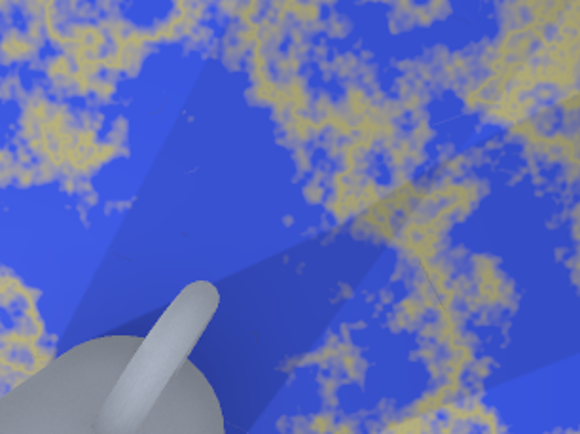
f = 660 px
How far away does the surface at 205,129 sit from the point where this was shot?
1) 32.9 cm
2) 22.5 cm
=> 2) 22.5 cm
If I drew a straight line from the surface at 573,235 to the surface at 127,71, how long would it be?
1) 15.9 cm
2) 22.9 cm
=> 1) 15.9 cm
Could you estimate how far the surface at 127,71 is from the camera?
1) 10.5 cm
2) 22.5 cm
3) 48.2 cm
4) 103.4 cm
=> 2) 22.5 cm
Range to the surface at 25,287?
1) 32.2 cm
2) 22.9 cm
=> 2) 22.9 cm
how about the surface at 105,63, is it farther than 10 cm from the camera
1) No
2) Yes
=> 2) Yes
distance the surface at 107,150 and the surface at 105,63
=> 2.8 cm.
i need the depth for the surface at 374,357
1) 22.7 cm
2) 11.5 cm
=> 1) 22.7 cm
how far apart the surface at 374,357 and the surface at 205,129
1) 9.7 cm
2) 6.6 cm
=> 1) 9.7 cm
